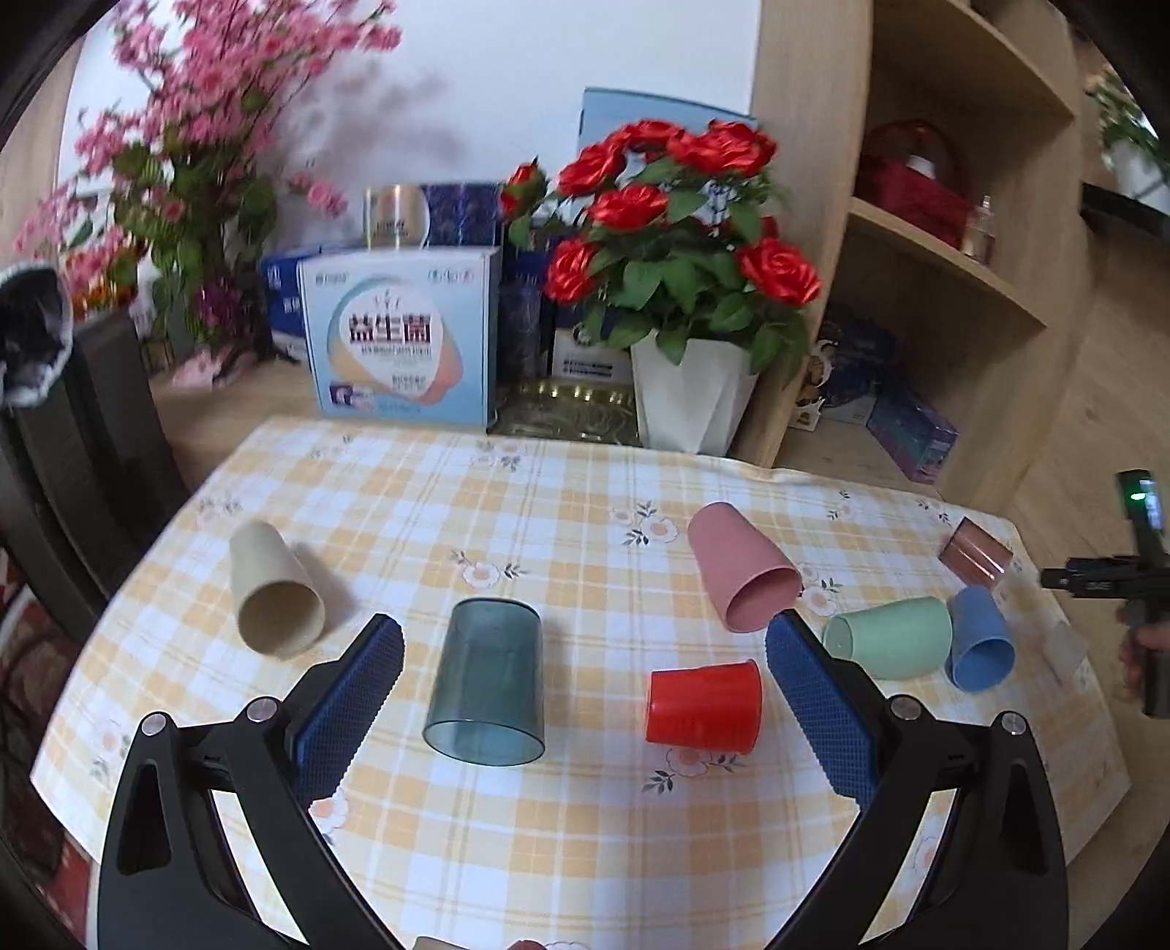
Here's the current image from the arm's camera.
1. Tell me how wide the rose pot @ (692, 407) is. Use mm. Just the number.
133
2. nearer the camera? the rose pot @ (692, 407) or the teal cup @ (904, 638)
teal cup
